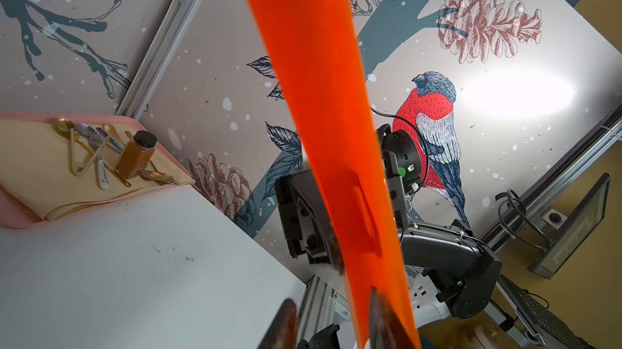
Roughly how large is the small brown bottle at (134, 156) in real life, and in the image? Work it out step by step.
Real span ≈ 11.6 cm
Opposite edges: (123, 176), (149, 132)
Apparent span = √((149 - 123)² + (176 - 132)²) = 51 px
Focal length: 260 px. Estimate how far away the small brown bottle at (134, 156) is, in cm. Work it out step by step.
Distance = focal length · real span / apparent span = 260 · 11.6 / 51 = 59.1 cm
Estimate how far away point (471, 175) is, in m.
0.693
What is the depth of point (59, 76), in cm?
58.5
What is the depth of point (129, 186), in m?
0.591
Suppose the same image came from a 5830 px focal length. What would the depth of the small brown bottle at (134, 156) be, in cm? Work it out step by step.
Distance = focal length · real span / apparent span = 5830 · 11.6 / 51 = 1326.0 cm
